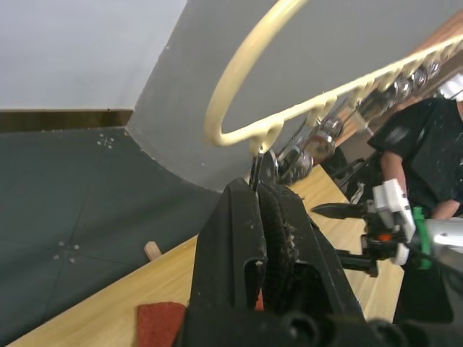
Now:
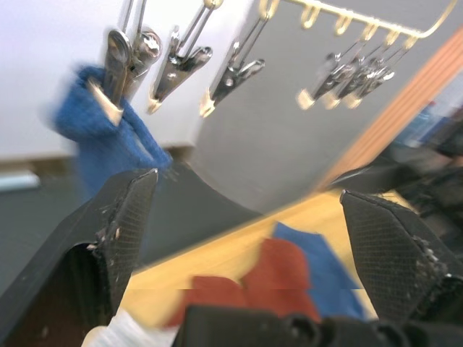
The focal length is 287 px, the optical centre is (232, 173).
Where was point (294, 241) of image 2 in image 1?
hidden
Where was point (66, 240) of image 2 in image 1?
on the gripper
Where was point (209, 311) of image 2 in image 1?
on the gripper
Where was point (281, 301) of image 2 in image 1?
hidden
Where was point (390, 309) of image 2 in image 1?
on the gripper
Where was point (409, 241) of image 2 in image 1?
on the gripper
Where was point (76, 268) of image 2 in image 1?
on the gripper
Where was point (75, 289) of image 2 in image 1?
on the gripper
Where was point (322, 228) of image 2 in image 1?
hidden
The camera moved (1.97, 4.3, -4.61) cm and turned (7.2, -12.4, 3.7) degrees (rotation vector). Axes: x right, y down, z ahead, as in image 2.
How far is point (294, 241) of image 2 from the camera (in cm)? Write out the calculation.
Same point in image 1: hidden, so can't triangulate
Estimated depth ≈ 39.7 cm
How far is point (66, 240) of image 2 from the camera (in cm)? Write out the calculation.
Same point in image 1: it moves with the camera, so can't triangulate
Estimated depth ≈ 5.9 cm
